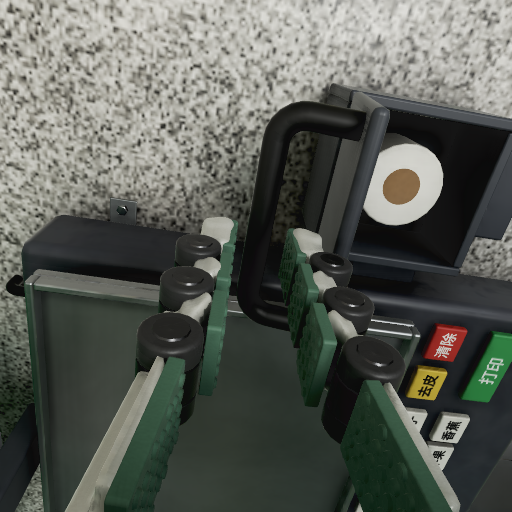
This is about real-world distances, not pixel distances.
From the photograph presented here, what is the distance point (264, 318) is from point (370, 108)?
0.109m

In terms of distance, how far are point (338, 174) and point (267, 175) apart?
71 millimetres

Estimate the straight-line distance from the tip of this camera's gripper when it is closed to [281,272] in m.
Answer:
0.016

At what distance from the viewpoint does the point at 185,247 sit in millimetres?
130

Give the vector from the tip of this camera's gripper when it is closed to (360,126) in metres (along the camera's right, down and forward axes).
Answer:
(0.040, -0.057, 0.014)

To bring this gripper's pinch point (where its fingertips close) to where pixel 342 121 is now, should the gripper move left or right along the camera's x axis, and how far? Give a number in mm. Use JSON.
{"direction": "right", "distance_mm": 33}

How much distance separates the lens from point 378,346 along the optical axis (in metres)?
0.098

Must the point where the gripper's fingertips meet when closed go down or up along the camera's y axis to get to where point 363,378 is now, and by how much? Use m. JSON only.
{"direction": "down", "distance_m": 0.022}

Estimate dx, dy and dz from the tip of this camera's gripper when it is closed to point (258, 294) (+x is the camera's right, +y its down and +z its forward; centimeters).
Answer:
(0.0, 1.4, 5.8)

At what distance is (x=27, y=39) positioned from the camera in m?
0.313

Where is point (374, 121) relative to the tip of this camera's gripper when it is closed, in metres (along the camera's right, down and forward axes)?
(0.042, -0.055, 0.000)

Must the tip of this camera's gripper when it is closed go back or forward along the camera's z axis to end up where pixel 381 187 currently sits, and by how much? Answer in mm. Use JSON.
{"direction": "forward", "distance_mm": 159}

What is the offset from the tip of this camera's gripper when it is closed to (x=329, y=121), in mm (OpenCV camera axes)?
(28, -60, 16)

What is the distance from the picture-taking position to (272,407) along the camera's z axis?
0.331 m

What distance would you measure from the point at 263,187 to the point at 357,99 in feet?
0.278

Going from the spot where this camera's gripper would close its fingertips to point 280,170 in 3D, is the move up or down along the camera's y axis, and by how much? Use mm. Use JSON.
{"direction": "up", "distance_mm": 43}

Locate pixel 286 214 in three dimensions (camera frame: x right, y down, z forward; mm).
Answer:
(28, -38, 379)

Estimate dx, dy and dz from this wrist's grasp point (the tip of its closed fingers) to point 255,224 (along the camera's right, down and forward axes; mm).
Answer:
(-2, -20, 39)

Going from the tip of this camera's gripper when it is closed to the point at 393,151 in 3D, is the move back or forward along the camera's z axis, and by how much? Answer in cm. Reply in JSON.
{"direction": "forward", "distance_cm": 14.7}

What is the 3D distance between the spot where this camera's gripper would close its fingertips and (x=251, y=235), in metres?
0.045
